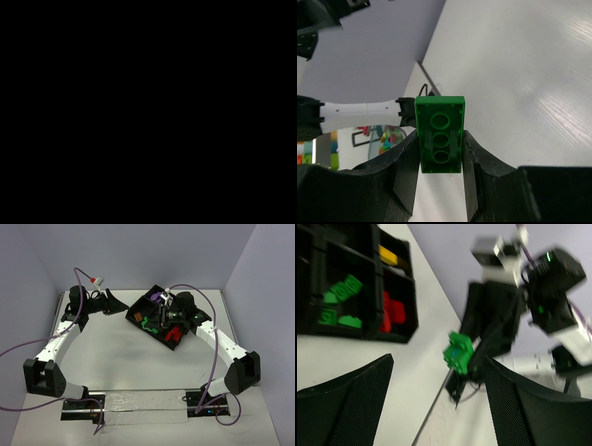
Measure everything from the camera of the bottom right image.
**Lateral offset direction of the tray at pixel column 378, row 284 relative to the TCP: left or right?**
Left.

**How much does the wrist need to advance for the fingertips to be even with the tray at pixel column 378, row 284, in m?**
Around 0.267 meters.

